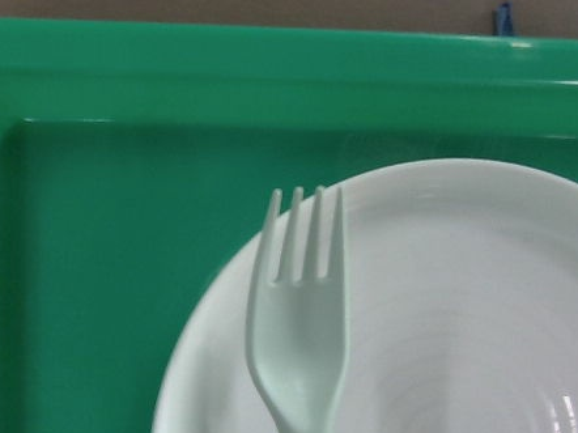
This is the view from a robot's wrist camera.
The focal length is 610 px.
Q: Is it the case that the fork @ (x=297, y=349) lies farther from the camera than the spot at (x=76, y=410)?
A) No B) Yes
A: A
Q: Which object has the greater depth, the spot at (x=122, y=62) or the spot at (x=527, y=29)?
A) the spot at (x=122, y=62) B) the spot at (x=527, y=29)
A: B
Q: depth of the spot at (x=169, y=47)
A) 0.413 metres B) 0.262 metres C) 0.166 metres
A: C
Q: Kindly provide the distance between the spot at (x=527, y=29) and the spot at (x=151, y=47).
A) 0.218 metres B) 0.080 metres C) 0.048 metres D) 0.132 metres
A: D
